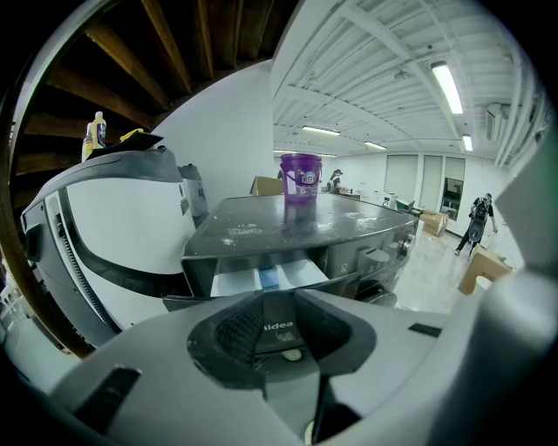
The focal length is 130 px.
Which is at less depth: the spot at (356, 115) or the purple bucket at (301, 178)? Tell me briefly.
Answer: Going with the purple bucket at (301, 178).
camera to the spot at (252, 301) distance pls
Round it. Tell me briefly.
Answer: About 0.1 meters from the camera.
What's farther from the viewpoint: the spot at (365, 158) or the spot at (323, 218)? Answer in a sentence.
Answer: The spot at (365, 158) sits farther back.
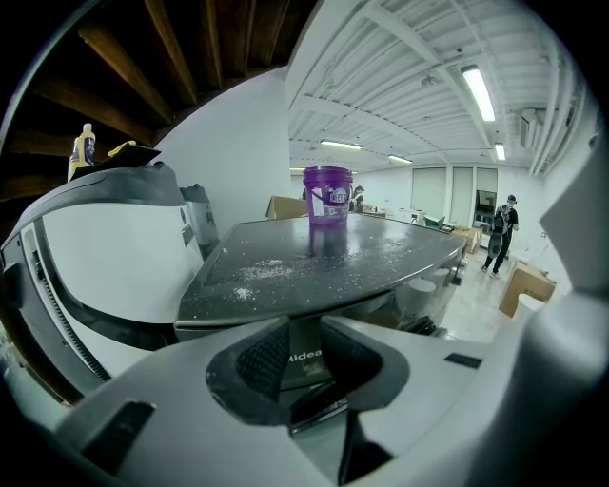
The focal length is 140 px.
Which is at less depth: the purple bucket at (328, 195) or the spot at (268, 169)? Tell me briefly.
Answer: Going with the purple bucket at (328, 195).
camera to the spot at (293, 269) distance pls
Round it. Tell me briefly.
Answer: About 0.2 meters from the camera.
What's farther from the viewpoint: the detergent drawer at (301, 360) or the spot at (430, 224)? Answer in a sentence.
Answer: The spot at (430, 224) sits farther back.
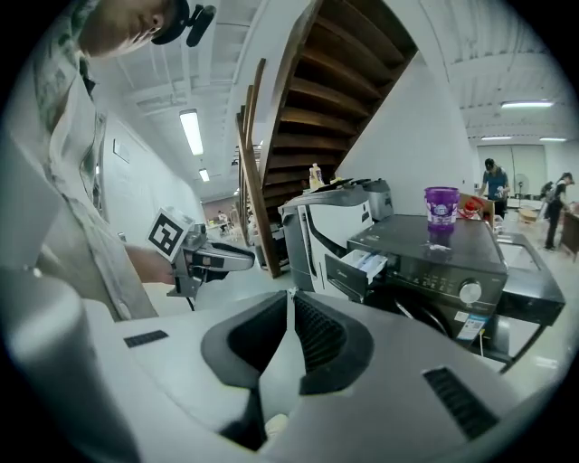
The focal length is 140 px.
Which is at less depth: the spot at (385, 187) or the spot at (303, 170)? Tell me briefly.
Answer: Going with the spot at (385, 187).
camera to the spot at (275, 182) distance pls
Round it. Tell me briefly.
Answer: About 1.8 meters from the camera.
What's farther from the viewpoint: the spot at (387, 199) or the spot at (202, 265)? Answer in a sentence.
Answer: The spot at (387, 199) sits farther back.
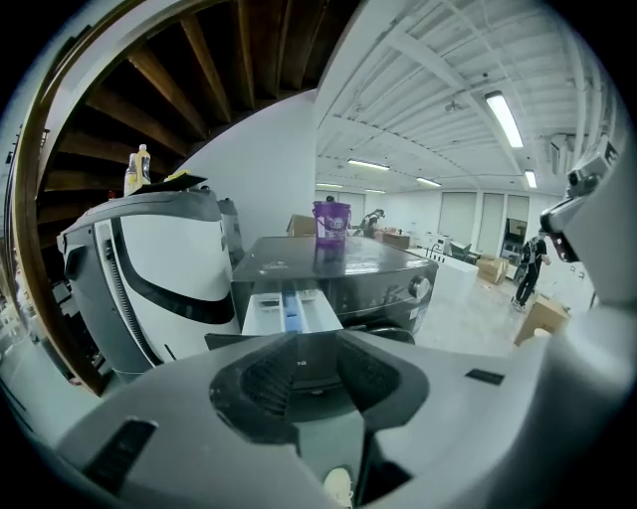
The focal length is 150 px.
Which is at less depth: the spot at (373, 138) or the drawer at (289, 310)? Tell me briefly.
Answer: Going with the drawer at (289, 310).
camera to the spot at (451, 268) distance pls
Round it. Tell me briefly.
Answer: About 2.1 meters from the camera.
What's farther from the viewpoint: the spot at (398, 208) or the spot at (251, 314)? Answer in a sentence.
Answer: The spot at (398, 208) sits farther back.
